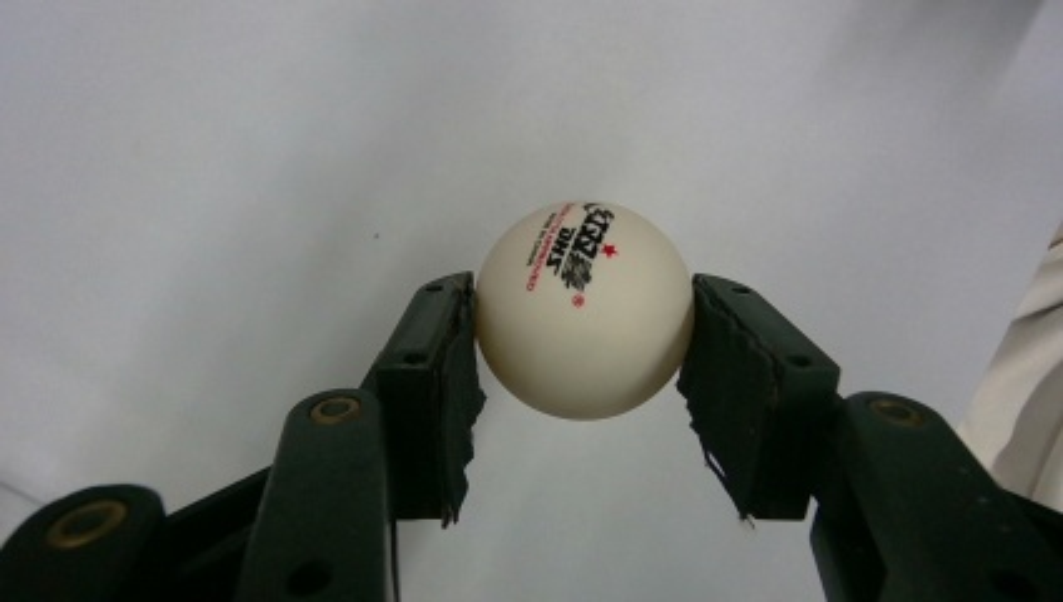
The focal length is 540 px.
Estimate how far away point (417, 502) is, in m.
0.079
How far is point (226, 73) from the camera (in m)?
0.203
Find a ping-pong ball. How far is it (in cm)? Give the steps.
Position in the image: (585, 294)
Opposite edges: (477, 311), (690, 311)
Span in pixels = 690 - 477 = 213 px
Real span ≈ 3.7 cm
Distance from the camera = focal length · real span / span in pixels = 540 · 3.7 / 213 = 9.4 cm
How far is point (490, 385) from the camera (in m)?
0.205
